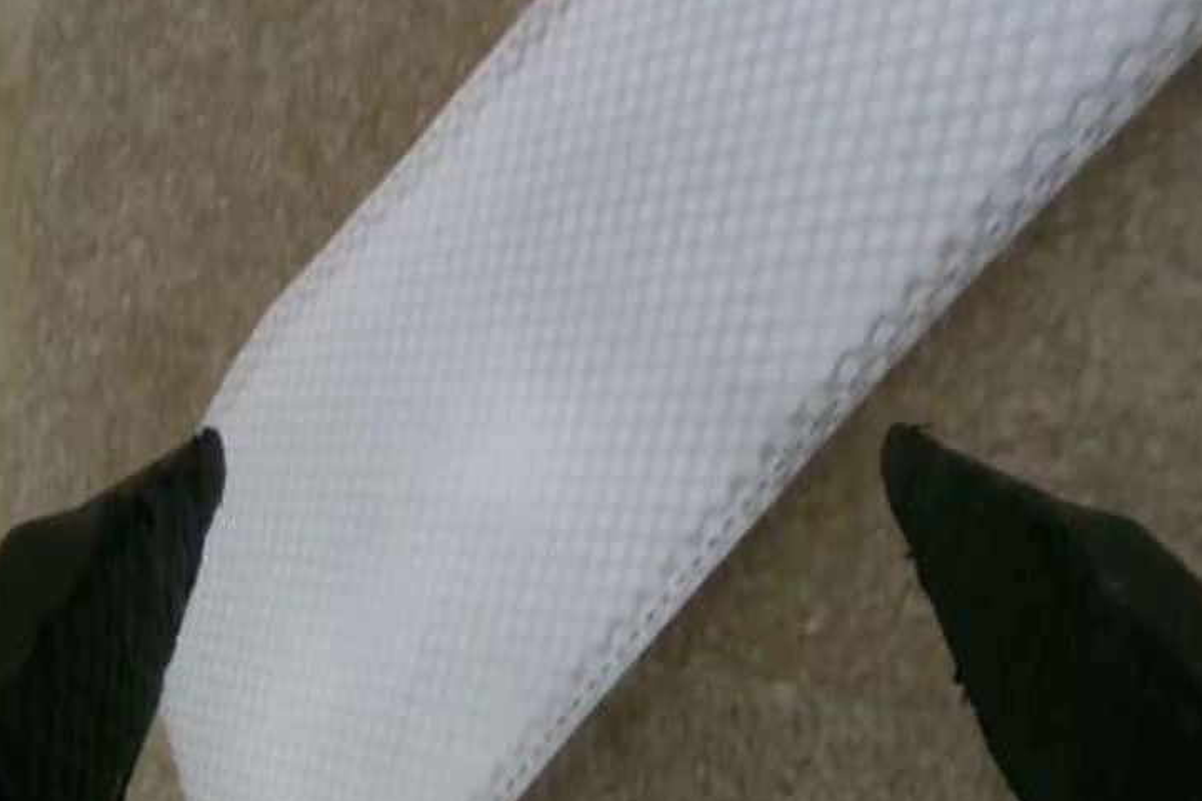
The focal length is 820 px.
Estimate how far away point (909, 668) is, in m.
0.140
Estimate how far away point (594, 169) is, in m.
0.168
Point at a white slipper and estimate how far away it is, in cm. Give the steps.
Pixel: (804, 84)
Endpoints: (452, 104), (821, 440)
Span in pixels = √((821 − 452)² + (440 − 104)²) = 499 px
Actual span ≈ 9.8 cm
Distance from the camera = focal length × actual span ÷ span in pixels = 820 × 9.8 ÷ 499 = 16.1 cm
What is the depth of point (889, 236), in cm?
13.9
